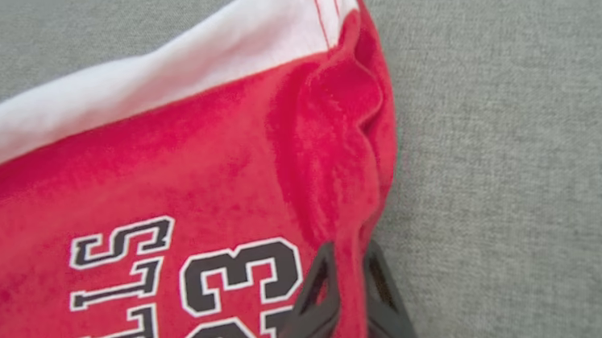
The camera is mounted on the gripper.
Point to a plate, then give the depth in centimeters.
plate not visible

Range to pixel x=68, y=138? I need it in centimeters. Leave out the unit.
13.5

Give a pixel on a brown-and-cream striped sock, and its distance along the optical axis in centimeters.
can't see any brown-and-cream striped sock

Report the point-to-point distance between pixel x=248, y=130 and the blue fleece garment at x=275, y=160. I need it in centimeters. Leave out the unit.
blue fleece garment not found

